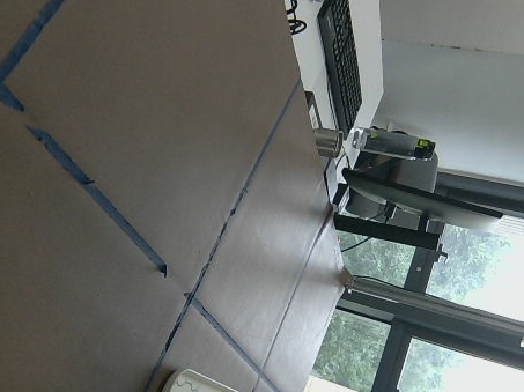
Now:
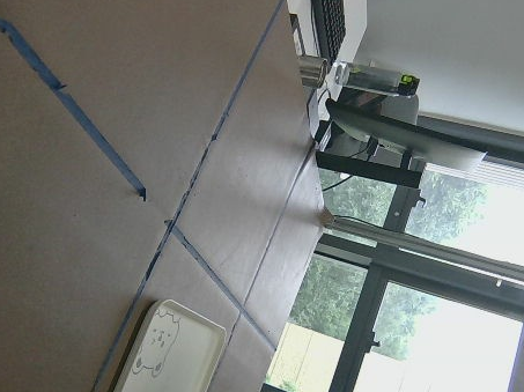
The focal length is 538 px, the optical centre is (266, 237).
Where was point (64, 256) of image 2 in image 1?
[87, 334]
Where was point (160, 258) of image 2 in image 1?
[179, 329]
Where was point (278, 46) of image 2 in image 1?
[294, 124]
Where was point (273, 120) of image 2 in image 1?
[290, 190]
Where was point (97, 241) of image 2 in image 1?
[119, 317]
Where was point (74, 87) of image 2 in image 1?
[102, 180]
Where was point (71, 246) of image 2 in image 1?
[94, 325]
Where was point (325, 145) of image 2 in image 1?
[344, 205]
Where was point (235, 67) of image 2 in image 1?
[252, 146]
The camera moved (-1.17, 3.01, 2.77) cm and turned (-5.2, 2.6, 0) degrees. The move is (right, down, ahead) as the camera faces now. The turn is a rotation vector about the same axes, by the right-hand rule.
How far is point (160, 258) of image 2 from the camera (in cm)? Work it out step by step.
In image 1: (179, 329)
Lens distortion: small
Corrected for the turn = (179, 329) rotated by (5.2, -2.6, 0) degrees = (155, 280)
Parallax in y = 280 - 258 = 22 px
Pixels from centre = 280 - 237 = 43 px
Depth = (focal length * move down - pixels from centre * move ahead) / parallax = (538 * 3.01 - 43 * 2.77) / 22 = (1619.38 - 119.11) / 22 = 1500.27 / 22 = 68.2 cm
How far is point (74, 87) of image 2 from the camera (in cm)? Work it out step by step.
In image 1: (102, 180)
Lens distortion: small
Corrected for the turn = (102, 180) rotated by (5.2, -2.6, 0) degrees = (72, 129)
Parallax in y = 129 - 87 = 42 px
Pixels from centre = 129 - 237 = -108 px
Depth = (focal length * move down - pixels from centre * move ahead) / parallax = (538 * 3.01 - (-108) * 2.77) / 42 = (1619.38 - (-299.16)) / 42 = 1918.54 / 42 = 45.7 cm
